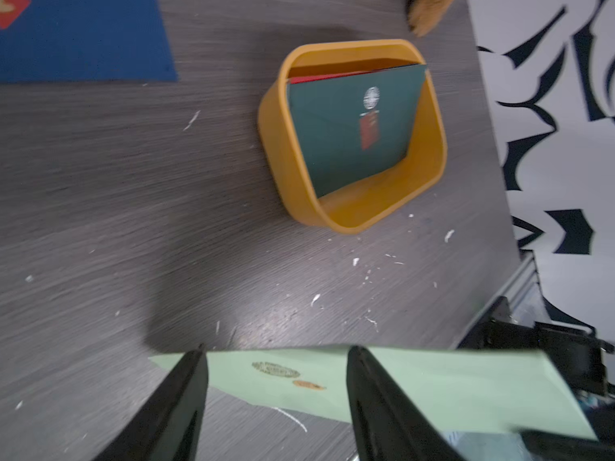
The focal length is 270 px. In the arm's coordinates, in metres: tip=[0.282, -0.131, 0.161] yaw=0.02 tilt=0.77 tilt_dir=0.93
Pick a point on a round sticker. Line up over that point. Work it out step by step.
Round sticker: pixel (269, 368)
Going straight down, the gripper lands at: (178, 300)
Offset right in the picture: about 0.025 m
Offset up in the picture: about -0.019 m
Picture right, in the arm's axes = (cos(yaw), sin(yaw)) = (cos(0.02), sin(0.02)) = (1.000, 0.020)
Picture up, in the arm's axes = (-sin(yaw), cos(yaw)) = (-0.020, 1.000)
Move = offset right * picture right + offset up * picture up = 0.025 * (1.000, 0.020) + (-0.019) * (-0.020, 1.000) = (0.025, -0.018) m
New position = tip + move = (0.282, -0.131) + (0.025, -0.018) = (0.307, -0.149) m
Distance to move = sqrt(0.025^2 + (-0.018)^2) = 0.031 m
Lined up to begin with (within 0.02 m)? 0.031 >= 0.02, so no
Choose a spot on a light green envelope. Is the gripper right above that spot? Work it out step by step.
Light green envelope: pixel (487, 391)
Going straight down, the gripper lands at: (178, 300)
Offset right in the picture: about 0.081 m
Offset up in the picture: about -0.015 m
Picture right, in the arm's axes = (cos(yaw), sin(yaw)) = (cos(0.02), sin(0.02)) = (1.000, 0.020)
Picture up, in the arm's axes = (-sin(yaw), cos(yaw)) = (-0.020, 1.000)
Move = offset right * picture right + offset up * picture up = 0.081 * (1.000, 0.020) + (-0.015) * (-0.020, 1.000) = (0.081, -0.013) m
New position = tip + move = (0.282, -0.131) + (0.081, -0.013) = (0.363, -0.144) m
Distance to move = sqrt(0.081^2 + (-0.013)^2) = 0.082 m
Lined up (within 0.02 m)? 0.082 >= 0.02, so no
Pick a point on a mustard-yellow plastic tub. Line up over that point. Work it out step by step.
Mustard-yellow plastic tub: pixel (360, 196)
Going straight down, the gripper lands at: (178, 300)
Offset right in the picture: about 0.210 m
Offset up in the picture: about 0.097 m
Picture right, in the arm's axes = (cos(yaw), sin(yaw)) = (cos(0.02), sin(0.02)) = (1.000, 0.020)
Picture up, in the arm's axes = (-sin(yaw), cos(yaw)) = (-0.020, 1.000)
Move = offset right * picture right + offset up * picture up = 0.210 * (1.000, 0.020) + 0.097 * (-0.020, 1.000) = (0.208, 0.101) m
New position = tip + move = (0.282, -0.131) + (0.208, 0.101) = (0.490, -0.030) m
Distance to move = sqrt(0.208^2 + 0.101^2) = 0.231 m
Lined up to begin with (within 0.02 m)? 0.231 >= 0.02, so no
